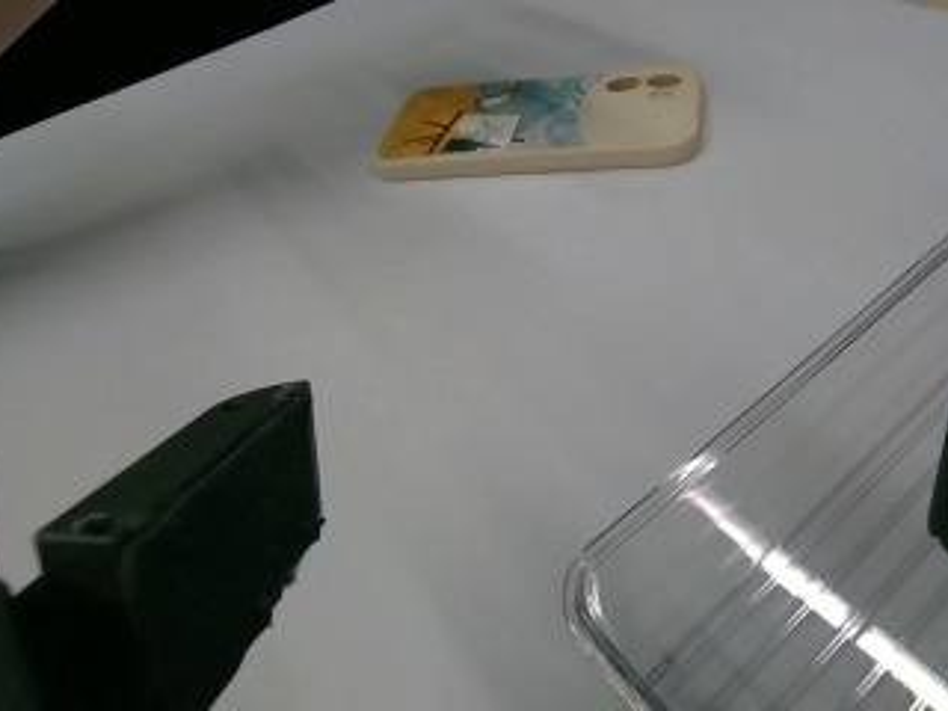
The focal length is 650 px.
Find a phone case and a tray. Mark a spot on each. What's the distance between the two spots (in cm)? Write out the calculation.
Phone case: at (588, 122), depth ~ 31.8 cm
Tray: at (765, 593), depth ~ 17.1 cm
Offset in the image plane ~ 18.3 cm
Depth offset = 31.8 - 17.1 = 14.7 cm
Distance = sqrt(offset in the image plane**2 + depth offset**2) = sqrt(18.3**2 + 14.7**2) = 23.5 cm
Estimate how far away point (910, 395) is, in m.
0.20
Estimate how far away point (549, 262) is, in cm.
27.2
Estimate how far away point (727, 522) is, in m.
0.19
